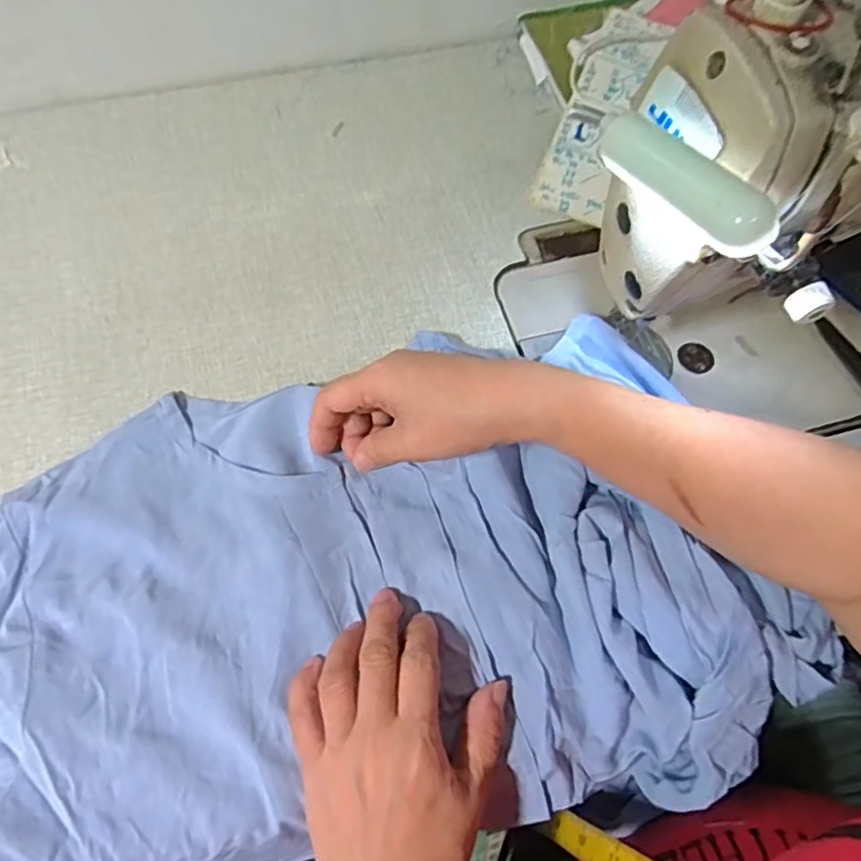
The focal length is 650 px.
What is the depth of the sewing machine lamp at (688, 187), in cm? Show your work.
Opposite edges: (602, 130), (772, 243)
Physical size ≈ 7.9 cm
Size in the image = √((772 − 602)² + (243 − 130)²) = 204 px
Depth = focal length × physical size / size in the image = 650 × 7.9 / 204 = 25.2 cm
